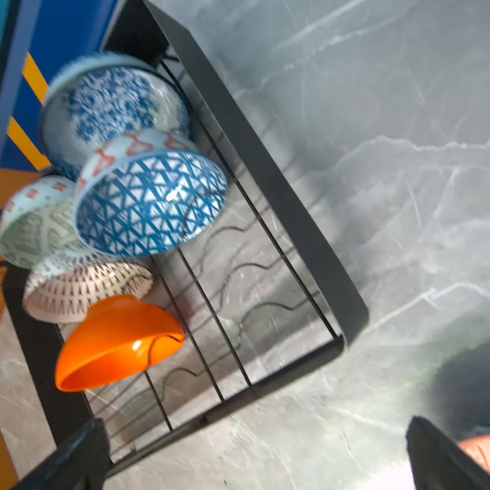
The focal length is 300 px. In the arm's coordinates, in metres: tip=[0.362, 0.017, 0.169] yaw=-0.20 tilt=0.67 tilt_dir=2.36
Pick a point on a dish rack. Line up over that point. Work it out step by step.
Dish rack: pixel (259, 294)
Spot straight below the gripper: (363, 319)
Error right in the image ≈ -0.096 m
Error up in the image ≈ 0.001 m
Image right, in the arm's axes = (cos(yaw), sin(yaw)) = (cos(-0.20), sin(-0.20)) = (0.980, -0.199)
Image up, in the arm's axes = (-sin(yaw), cos(yaw)) = (0.199, 0.980)
Move = error right · image right + error up · image up = -0.096 · (0.980, -0.199) + 0.001 · (0.199, 0.980) = (-0.094, 0.020) m
Target = tip + move = (0.362, 0.017) + (-0.094, 0.020) = (0.268, 0.037) m
Distance to move = √((-0.094)² + 0.020²) = 0.096 m
Lined up before the move (within 0.02 m)? 0.096 ≥ 0.02, so no
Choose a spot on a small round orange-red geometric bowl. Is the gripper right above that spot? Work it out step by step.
Small round orange-red geometric bowl: pixel (128, 332)
Spot straight below the gripper: (363, 319)
Error right in the image ≈ -0.171 m
Error up in the image ≈ -0.021 m
Image right, in the arm's axes = (cos(yaw), sin(yaw)) = (cos(-0.20), sin(-0.20)) = (0.980, -0.199)
Image up, in the arm's axes = (-sin(yaw), cos(yaw)) = (0.199, 0.980)
Move = error right · image right + error up · image up = -0.171 · (0.980, -0.199) + (-0.021) · (0.199, 0.980) = (-0.172, 0.013) m
Target = tip + move = (0.362, 0.017) + (-0.172, 0.013) = (0.190, 0.030) m
Distance to move = √((-0.172)² + 0.013²) = 0.172 m
Lined up (within 0.02 m)? 0.172 ≥ 0.02, so no
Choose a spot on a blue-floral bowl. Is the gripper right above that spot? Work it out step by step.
Blue-floral bowl: pixel (110, 96)
Spot straight below the gripper: (363, 319)
Error right in the image ≈ -0.214 m
Error up in the image ≈ 0.166 m
Image right, in the arm's axes = (cos(yaw), sin(yaw)) = (cos(-0.20), sin(-0.20)) = (0.980, -0.199)
Image up, in the arm's axes = (-sin(yaw), cos(yaw)) = (0.199, 0.980)
Move = error right · image right + error up · image up = -0.214 · (0.980, -0.199) + 0.166 · (0.199, 0.980) = (-0.177, 0.205) m
Target = tip + move = (0.362, 0.017) + (-0.177, 0.205) = (0.185, 0.222) m
Distance to move = √((-0.177)² + 0.205²) = 0.271 m
Lined up (within 0.02 m)? 0.271 ≥ 0.02, so no
